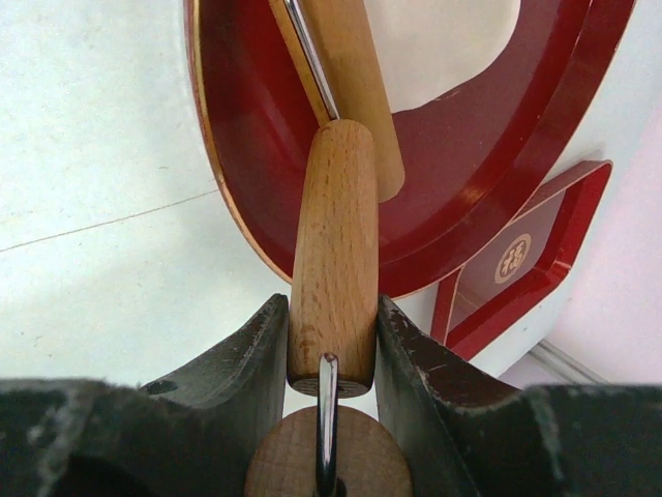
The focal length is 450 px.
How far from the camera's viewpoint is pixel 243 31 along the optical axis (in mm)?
162

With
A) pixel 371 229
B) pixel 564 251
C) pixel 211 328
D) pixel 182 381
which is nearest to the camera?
pixel 182 381

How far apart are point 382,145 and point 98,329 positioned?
0.141m

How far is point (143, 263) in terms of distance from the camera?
0.186 m

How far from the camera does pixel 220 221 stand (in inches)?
7.88

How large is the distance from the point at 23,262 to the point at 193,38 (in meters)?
0.099

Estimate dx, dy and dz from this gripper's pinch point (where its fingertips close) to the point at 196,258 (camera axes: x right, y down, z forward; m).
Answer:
(-0.060, -0.013, 0.052)

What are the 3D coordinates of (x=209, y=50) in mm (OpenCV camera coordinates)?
(-43, -70, 156)

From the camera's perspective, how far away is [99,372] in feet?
0.652

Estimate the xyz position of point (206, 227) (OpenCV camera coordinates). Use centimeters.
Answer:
(-5.5, -0.9, 19.7)

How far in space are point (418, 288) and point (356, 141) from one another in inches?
6.21

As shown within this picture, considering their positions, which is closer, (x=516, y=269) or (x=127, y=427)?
(x=127, y=427)

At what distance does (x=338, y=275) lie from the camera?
123mm

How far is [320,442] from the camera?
8.6cm

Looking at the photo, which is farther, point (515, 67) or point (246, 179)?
point (515, 67)

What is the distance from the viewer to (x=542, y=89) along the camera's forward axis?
309mm

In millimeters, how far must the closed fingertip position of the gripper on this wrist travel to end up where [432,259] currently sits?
174

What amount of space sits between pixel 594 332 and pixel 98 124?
27.42 inches

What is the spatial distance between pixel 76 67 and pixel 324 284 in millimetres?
103

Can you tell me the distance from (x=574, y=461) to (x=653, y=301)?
66.6 cm

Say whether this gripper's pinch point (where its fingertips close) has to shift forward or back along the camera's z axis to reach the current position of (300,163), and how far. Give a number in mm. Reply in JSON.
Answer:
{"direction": "forward", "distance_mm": 62}

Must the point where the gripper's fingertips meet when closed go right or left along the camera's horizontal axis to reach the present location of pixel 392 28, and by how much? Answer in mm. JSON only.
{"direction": "right", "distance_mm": 27}

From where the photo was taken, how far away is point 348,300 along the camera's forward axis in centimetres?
11.9

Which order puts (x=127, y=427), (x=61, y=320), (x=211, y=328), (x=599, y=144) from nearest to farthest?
1. (x=127, y=427)
2. (x=61, y=320)
3. (x=211, y=328)
4. (x=599, y=144)

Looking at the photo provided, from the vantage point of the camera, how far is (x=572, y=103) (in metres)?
0.306

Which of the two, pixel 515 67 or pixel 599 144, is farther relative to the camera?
pixel 599 144

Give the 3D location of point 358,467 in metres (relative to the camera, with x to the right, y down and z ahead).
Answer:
(0.005, 0.042, 0.085)
